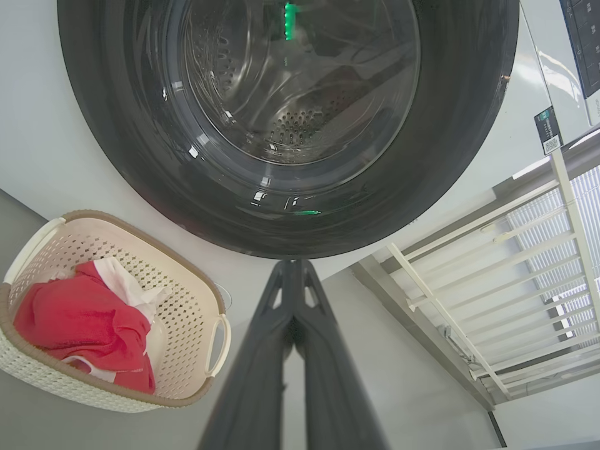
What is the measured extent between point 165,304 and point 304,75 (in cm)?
44.9

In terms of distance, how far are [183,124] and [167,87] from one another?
4.8cm

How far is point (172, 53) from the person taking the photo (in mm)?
354

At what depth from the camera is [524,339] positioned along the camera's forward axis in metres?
2.06

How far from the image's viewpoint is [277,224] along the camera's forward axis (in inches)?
17.45

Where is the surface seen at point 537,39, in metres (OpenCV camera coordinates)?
(0.277, -0.217, 0.346)

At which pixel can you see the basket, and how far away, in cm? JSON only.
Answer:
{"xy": [193, 294], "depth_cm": 54.0}

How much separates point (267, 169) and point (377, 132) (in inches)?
6.43

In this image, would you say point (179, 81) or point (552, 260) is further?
point (552, 260)

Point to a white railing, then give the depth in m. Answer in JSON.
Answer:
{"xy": [485, 250], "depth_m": 1.692}

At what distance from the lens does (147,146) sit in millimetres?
369

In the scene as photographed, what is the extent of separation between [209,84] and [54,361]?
0.36 meters

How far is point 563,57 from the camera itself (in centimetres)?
36.9

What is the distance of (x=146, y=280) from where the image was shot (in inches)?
20.45

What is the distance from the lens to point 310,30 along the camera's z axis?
0.36 meters

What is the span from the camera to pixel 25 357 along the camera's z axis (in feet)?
0.93

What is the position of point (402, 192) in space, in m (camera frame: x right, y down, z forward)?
(0.134, -0.043, 0.407)

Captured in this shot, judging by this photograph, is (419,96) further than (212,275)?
No

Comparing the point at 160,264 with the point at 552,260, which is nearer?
the point at 160,264

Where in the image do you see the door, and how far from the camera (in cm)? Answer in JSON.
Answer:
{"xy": [455, 125], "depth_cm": 35.7}
